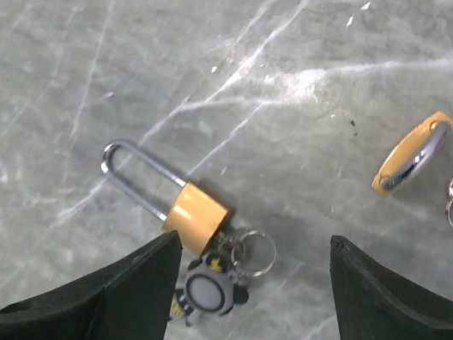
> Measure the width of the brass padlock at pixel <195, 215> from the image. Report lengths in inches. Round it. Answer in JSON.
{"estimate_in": 1}
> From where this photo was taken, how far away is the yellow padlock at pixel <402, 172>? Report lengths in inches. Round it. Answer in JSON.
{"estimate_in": 5}
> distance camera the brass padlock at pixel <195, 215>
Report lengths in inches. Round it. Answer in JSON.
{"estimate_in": 7}
